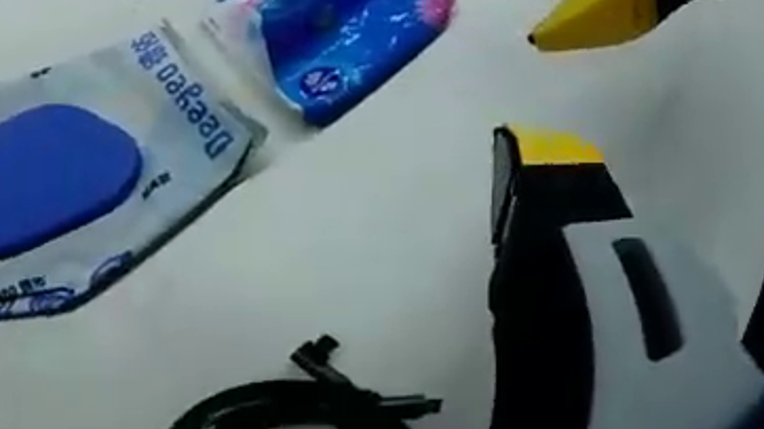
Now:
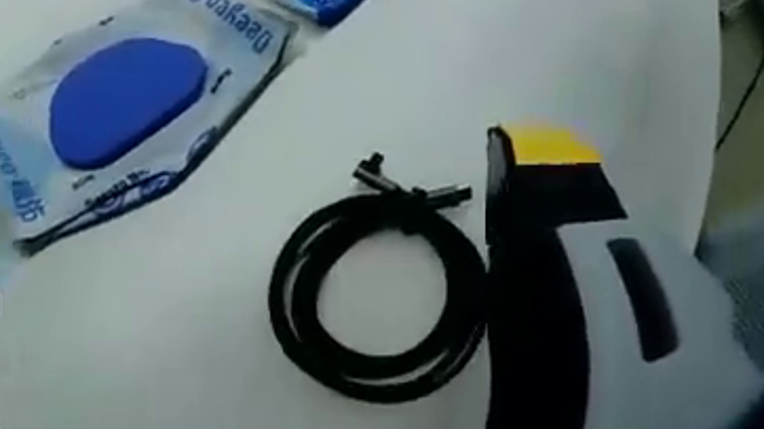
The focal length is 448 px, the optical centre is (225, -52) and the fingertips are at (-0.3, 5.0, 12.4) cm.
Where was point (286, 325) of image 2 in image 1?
out of view
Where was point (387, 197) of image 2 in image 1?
[329, 389]
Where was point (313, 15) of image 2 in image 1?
[297, 111]
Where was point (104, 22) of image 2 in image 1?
[37, 74]
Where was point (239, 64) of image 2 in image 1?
[182, 170]
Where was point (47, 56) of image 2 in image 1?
out of view
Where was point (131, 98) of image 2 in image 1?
[45, 183]
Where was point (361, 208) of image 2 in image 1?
[293, 393]
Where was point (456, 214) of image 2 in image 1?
[418, 424]
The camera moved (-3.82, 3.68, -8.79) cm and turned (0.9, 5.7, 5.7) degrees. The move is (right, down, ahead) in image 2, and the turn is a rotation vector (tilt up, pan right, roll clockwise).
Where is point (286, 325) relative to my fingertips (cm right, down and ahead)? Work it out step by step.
Same point in image 1: out of view, so can't triangulate
Depth by eye ≈ 14.8 cm
Right of the camera ≈ 2.8 cm
Down from the camera ≈ 17.1 cm
From the fingertips = (right, down, depth) - fingertips = (2.8, 17.1, 14.8) - (-0.3, 5.0, 12.4) = (3.1, 12.1, 2.4) cm
Between the fingers? no
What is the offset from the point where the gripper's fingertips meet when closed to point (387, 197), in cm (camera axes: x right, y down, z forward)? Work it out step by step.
Same point in image 1: (329, 389)
Lens distortion: too large to triangulate
Depth by eye ≈ 18.9 cm
Right of the camera ≈ 8.1 cm
Down from the camera ≈ 12.4 cm
From the fingertips = (right, down, depth) - fingertips = (8.1, 12.4, 18.9) - (-0.3, 5.0, 12.4) = (8.4, 7.4, 6.5) cm
Between the fingers? no
